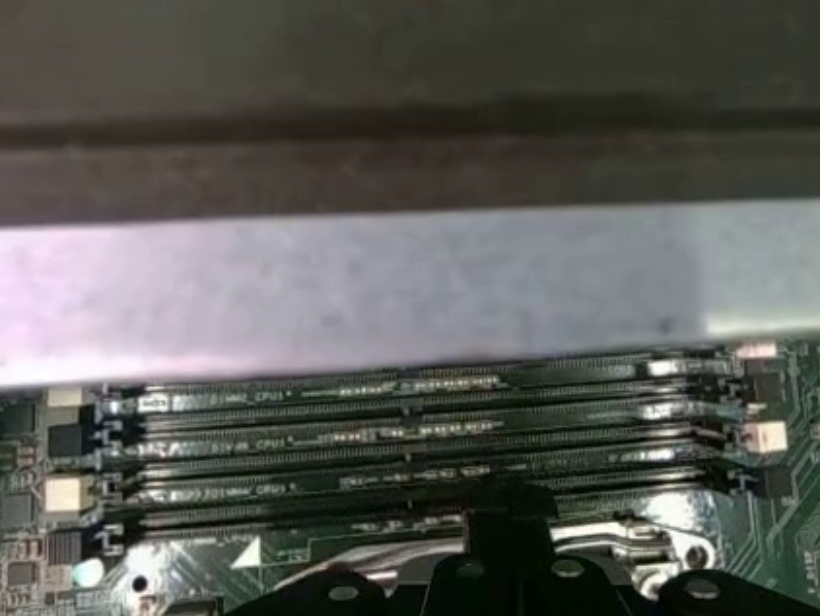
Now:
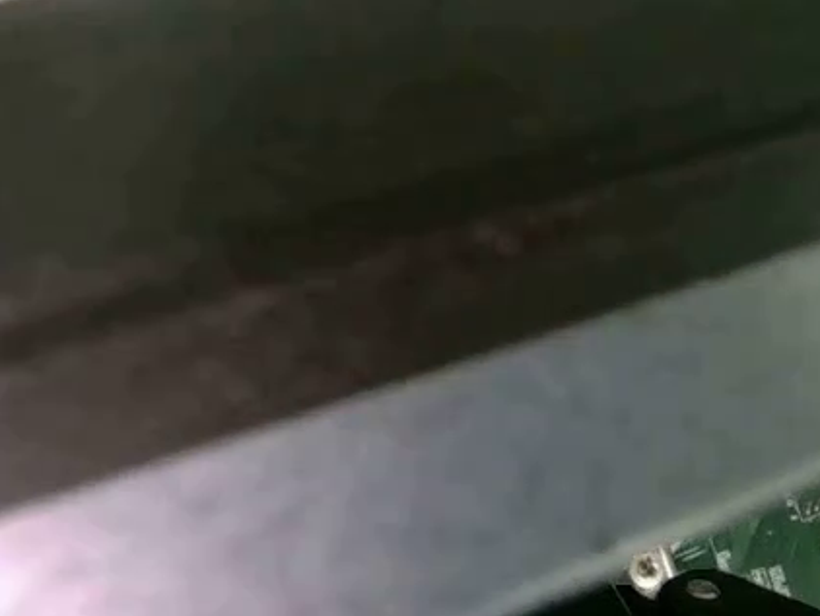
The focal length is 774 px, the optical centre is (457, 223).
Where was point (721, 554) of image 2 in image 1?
hidden
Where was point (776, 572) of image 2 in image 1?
out of view
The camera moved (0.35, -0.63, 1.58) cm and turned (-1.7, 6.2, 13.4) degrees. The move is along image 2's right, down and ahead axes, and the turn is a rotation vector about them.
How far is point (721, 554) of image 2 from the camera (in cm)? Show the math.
Match in image 1: hidden, so can't triangulate
Depth by eye ≈ 17.8 cm
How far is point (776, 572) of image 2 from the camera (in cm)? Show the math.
Match in image 1: out of view, so can't triangulate
Depth by eye ≈ 18.0 cm
